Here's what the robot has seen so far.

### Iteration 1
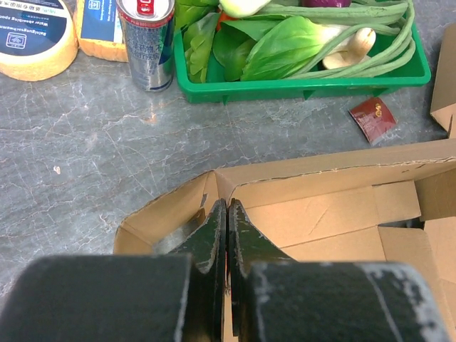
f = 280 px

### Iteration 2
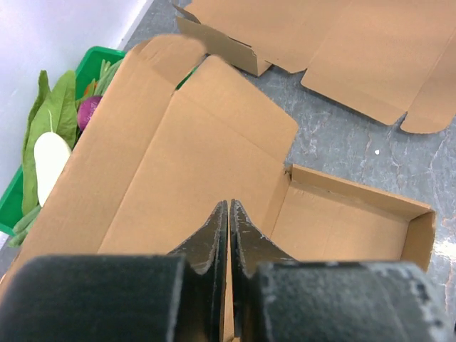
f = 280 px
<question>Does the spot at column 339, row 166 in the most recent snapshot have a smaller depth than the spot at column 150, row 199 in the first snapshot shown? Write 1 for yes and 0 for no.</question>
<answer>0</answer>
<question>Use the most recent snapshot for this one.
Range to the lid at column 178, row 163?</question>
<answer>About 0.292 m</answer>
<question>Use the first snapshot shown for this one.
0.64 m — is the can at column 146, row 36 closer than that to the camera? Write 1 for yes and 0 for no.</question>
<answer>1</answer>
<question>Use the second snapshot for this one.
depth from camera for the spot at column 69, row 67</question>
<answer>About 0.550 m</answer>
